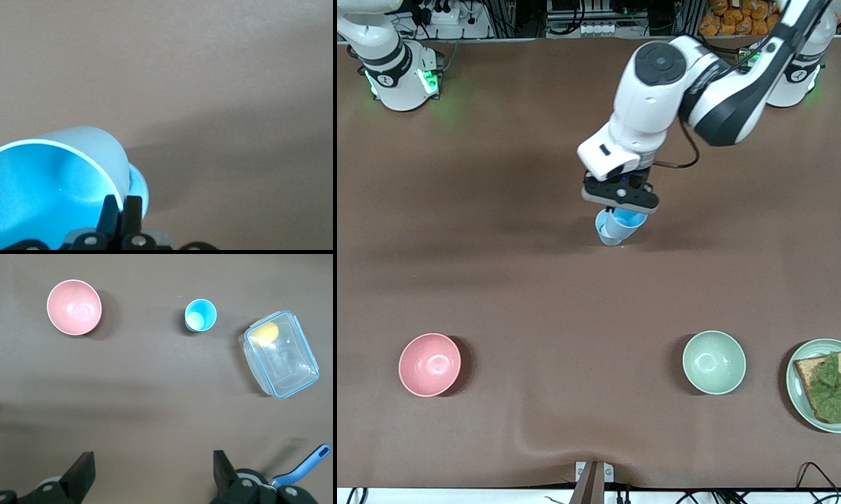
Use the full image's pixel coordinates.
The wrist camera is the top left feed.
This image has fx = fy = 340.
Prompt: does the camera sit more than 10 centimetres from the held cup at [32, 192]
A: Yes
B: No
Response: A: Yes

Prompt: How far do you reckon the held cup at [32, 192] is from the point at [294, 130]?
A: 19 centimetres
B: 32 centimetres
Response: B: 32 centimetres

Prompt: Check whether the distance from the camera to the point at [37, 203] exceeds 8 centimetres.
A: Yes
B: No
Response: A: Yes

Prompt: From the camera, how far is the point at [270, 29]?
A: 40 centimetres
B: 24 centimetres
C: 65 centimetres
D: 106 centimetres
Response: A: 40 centimetres

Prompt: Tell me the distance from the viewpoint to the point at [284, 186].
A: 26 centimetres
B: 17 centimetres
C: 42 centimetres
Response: C: 42 centimetres

